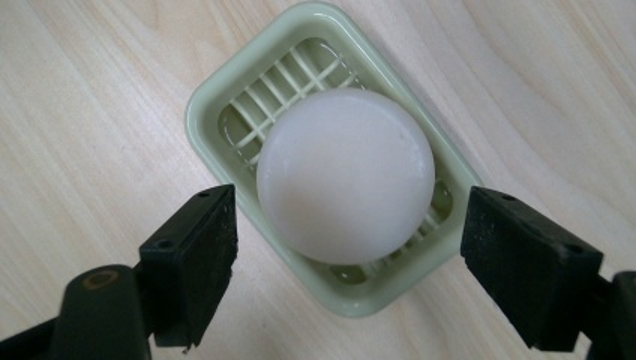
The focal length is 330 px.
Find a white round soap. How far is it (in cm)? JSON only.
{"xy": [345, 173], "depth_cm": 11.3}
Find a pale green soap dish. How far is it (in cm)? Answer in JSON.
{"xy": [309, 56], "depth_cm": 14.4}
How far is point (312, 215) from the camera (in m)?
0.12
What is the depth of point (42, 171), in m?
0.18
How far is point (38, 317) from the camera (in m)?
0.18
